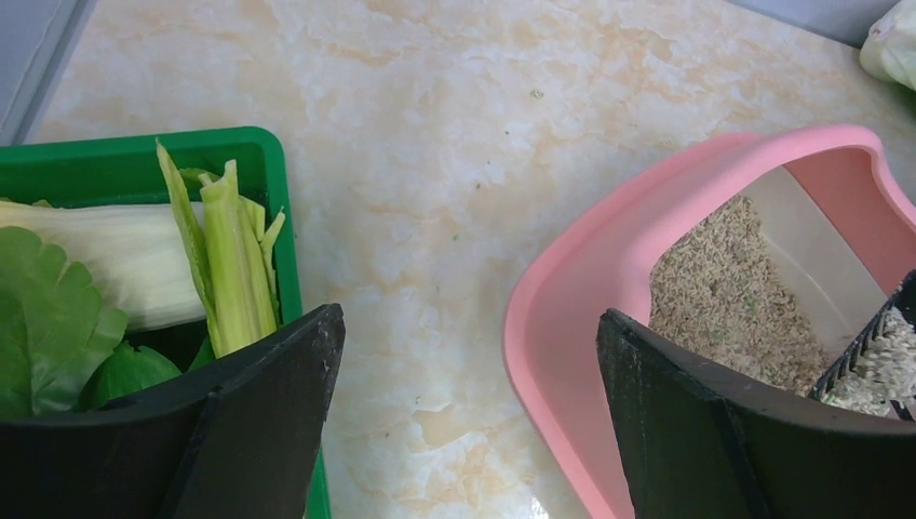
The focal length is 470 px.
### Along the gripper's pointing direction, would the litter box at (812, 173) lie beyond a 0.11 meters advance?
yep

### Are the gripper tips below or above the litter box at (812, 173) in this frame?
The gripper tips appear below the litter box at (812, 173) in the frame.

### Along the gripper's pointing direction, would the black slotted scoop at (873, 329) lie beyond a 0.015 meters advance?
yep

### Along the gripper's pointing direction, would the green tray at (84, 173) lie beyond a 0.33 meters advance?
nope

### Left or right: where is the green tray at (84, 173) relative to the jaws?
In the photo, the green tray at (84, 173) is found to the left of the gripper.

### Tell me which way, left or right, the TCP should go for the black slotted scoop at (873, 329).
Relative to the end effector, the black slotted scoop at (873, 329) falls on the right.

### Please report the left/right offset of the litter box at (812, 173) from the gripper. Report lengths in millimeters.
To be in line with the litter box at (812, 173), the fingertips should slide 241 millimeters right.

